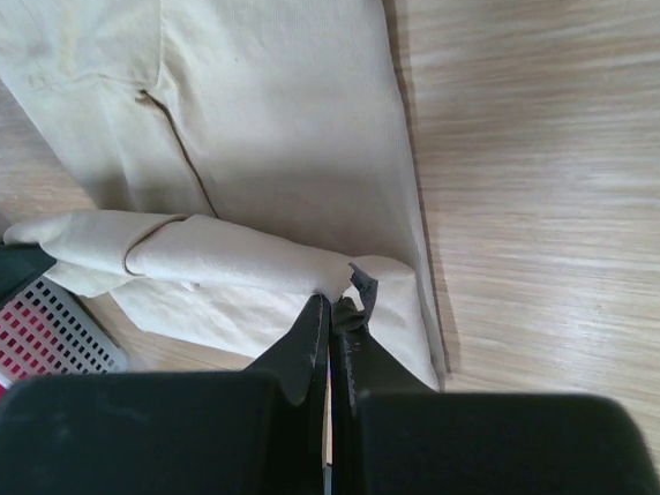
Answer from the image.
Question: What's the range from the camera to the spot at (136, 216)?
Answer: about 0.234 m

Question: Judge whether the spot at (494, 229) lies more than 0.1 m away from the camera.
Answer: yes

Question: Say how far the spot at (531, 274) is from the spot at (494, 229).
Answer: about 0.024 m

Question: Which is farther away in this picture, the spot at (531, 274) or the spot at (94, 164)?
Answer: the spot at (94, 164)

Question: Of the spot at (2, 259) and the spot at (382, 36), which has the smaller depth?
Answer: the spot at (382, 36)

Question: What is the depth value of the spot at (0, 150)?
Answer: about 0.343 m

